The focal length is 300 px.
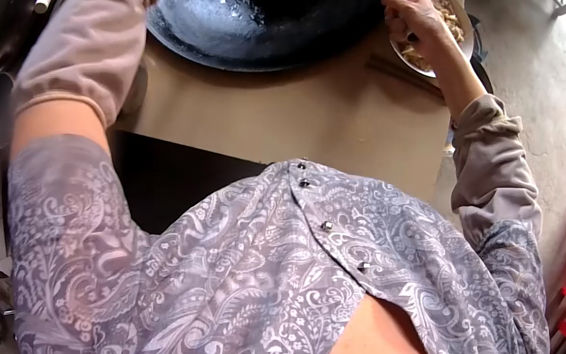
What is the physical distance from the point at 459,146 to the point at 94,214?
391 mm

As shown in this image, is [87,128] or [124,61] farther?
[124,61]

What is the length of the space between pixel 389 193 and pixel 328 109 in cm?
24.8

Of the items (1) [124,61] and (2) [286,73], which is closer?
(1) [124,61]

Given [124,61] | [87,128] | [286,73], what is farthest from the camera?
[286,73]

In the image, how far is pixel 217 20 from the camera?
1.896ft

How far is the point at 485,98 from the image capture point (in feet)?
0.937

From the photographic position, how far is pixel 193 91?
51.9 centimetres

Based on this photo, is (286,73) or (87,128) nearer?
(87,128)

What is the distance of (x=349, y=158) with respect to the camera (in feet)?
1.702

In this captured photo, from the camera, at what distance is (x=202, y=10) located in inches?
22.59

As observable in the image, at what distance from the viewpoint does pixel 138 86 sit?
0.476 m

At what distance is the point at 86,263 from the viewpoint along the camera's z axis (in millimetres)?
131

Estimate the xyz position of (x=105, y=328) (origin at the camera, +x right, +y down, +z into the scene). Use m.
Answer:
(-0.084, 0.075, 0.113)

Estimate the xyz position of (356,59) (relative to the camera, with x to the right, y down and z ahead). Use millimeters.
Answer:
(133, -207, 495)

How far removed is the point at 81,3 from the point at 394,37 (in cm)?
39.7

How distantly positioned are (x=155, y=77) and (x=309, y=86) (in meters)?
0.301

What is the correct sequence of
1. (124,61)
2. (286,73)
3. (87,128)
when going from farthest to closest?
(286,73), (124,61), (87,128)

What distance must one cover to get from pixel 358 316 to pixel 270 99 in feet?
1.339

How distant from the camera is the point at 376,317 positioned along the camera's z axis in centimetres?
17.5

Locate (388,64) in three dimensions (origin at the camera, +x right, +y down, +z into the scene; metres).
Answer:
(0.196, -0.202, 0.494)

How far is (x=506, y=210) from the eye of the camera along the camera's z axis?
263mm

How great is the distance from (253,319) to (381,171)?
422mm
